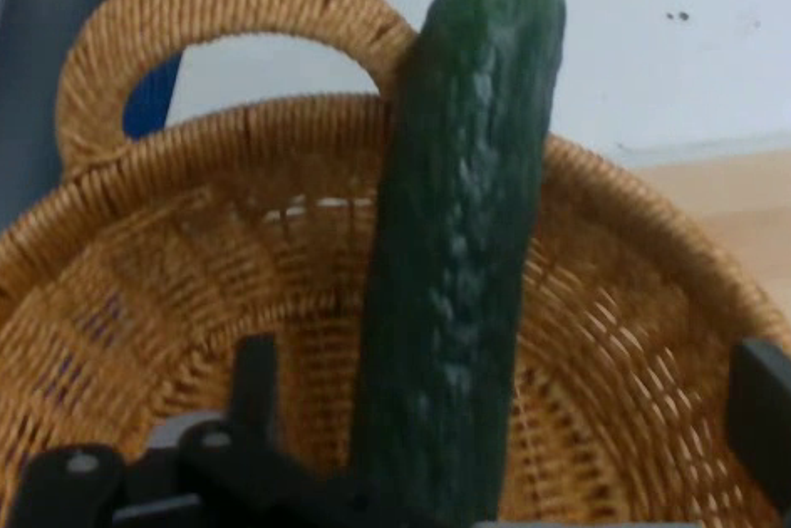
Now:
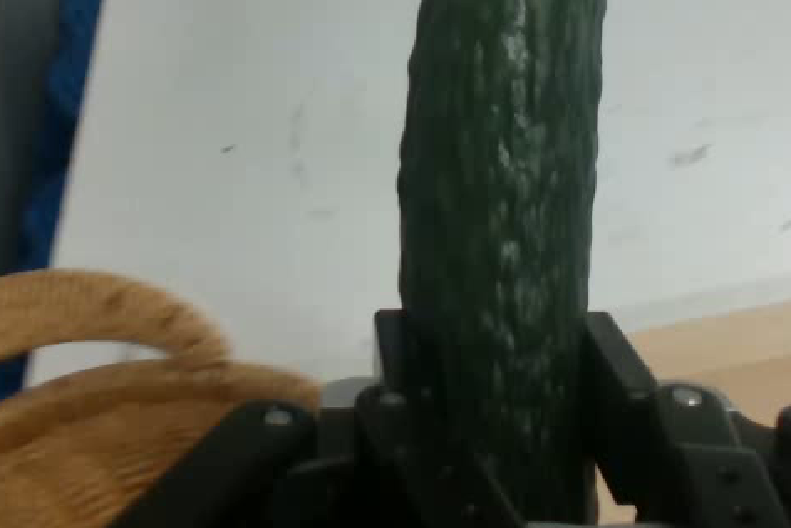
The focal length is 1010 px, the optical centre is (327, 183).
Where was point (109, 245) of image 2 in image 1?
hidden
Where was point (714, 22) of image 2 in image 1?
out of view
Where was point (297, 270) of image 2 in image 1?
hidden
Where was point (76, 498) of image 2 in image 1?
[227, 269]
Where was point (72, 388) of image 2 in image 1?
[253, 117]
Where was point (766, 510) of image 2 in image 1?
on the gripper
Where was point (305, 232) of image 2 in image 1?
hidden
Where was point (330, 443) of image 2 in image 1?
moved
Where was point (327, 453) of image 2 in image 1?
moved
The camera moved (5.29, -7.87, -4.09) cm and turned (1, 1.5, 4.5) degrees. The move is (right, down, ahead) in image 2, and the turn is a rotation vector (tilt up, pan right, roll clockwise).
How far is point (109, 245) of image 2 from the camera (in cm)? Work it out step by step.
Same point in image 1: hidden, so can't triangulate
Estimated depth ≈ 44.4 cm
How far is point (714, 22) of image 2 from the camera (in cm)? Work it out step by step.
Same point in image 1: out of view, so can't triangulate
Estimated depth ≈ 44.4 cm
